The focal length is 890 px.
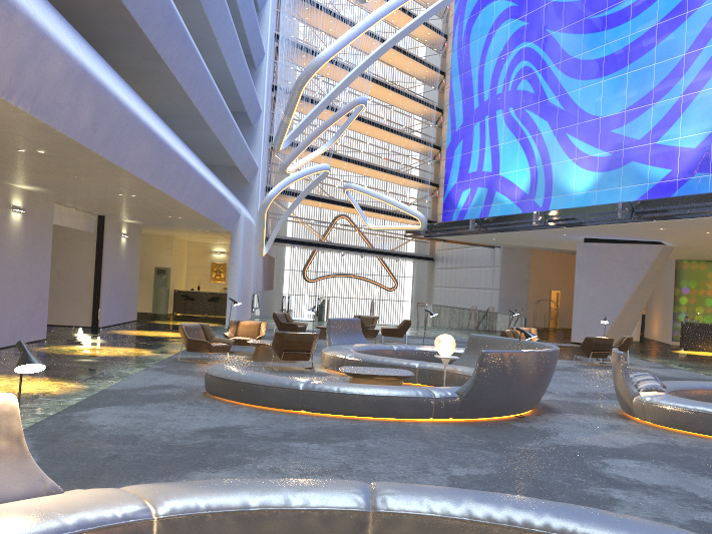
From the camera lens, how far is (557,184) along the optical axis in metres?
33.3

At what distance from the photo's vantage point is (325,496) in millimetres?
5646

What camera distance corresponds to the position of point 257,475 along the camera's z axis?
7.94 metres

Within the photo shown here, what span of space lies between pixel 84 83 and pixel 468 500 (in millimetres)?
7759

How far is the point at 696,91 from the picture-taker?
86.8 ft

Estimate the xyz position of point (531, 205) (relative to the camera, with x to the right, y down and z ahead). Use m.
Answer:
(6.92, -2.40, 34.93)

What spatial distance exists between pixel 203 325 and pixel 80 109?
8.07 m

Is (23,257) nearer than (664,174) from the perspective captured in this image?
Yes

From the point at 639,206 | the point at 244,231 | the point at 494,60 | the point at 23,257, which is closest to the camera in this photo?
the point at 23,257

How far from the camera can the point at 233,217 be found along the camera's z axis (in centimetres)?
3128

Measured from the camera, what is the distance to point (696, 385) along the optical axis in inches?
593

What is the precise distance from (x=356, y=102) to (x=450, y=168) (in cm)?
1237

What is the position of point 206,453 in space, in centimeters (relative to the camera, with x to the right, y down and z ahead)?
(-149, 185, 880)

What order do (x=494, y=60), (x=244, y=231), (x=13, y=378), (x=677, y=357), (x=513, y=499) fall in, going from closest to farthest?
(x=513, y=499)
(x=13, y=378)
(x=677, y=357)
(x=244, y=231)
(x=494, y=60)

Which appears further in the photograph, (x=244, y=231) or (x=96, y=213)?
(x=244, y=231)

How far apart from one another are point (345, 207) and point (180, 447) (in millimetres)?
43564

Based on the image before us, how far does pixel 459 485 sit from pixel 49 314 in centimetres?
2167

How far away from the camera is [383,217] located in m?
58.1

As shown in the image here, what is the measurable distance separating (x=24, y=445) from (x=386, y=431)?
6032 millimetres

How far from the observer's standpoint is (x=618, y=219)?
1065 inches

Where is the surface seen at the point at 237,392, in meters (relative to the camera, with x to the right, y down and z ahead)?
(-1.64, 1.74, 12.29)

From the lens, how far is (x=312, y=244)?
161ft

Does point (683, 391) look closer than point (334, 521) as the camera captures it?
No
